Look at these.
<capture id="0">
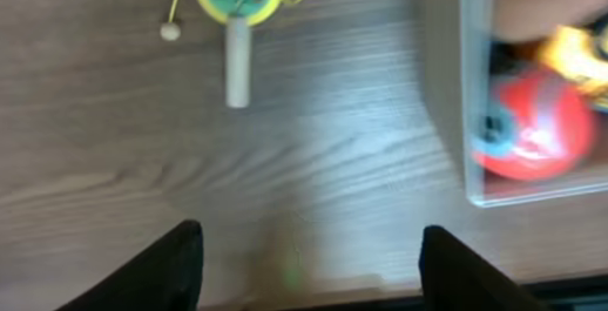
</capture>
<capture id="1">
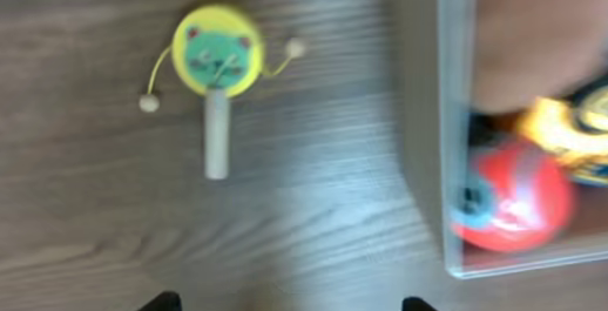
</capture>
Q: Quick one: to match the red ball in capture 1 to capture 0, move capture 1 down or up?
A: up
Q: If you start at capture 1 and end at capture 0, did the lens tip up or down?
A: down
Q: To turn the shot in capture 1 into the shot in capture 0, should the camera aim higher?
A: no
